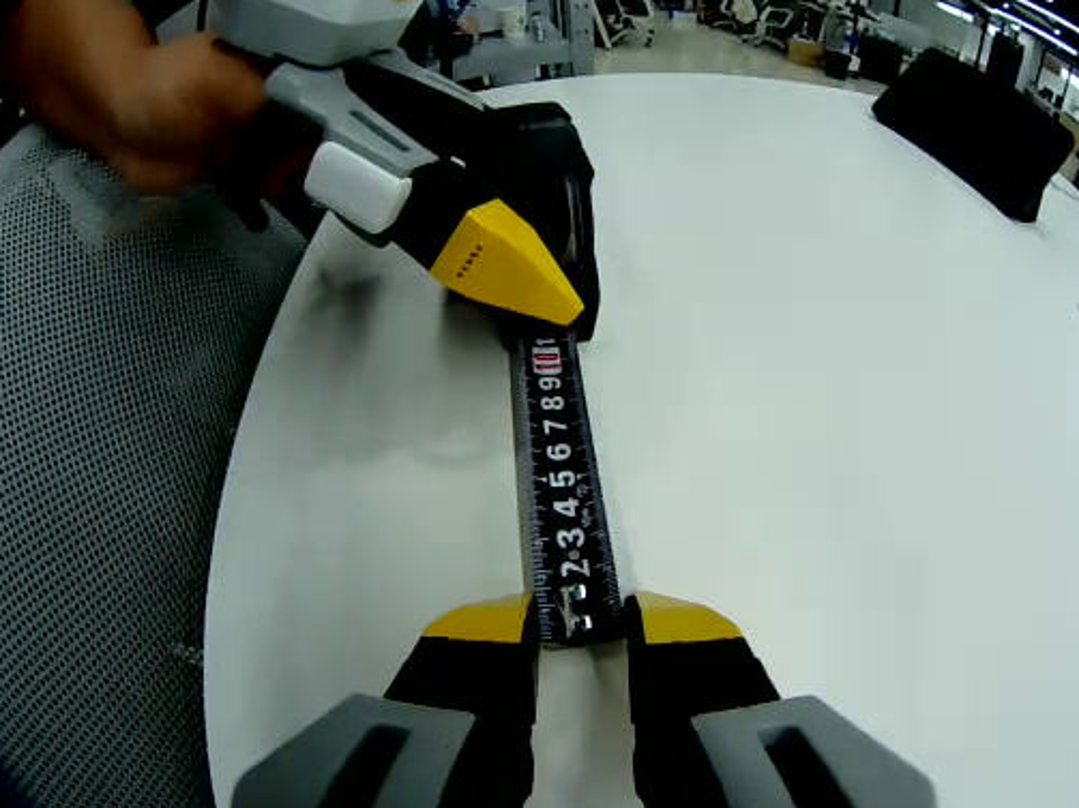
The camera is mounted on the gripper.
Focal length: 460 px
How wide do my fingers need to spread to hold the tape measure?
0.025 m.
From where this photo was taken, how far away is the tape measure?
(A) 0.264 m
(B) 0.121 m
(B) 0.121 m
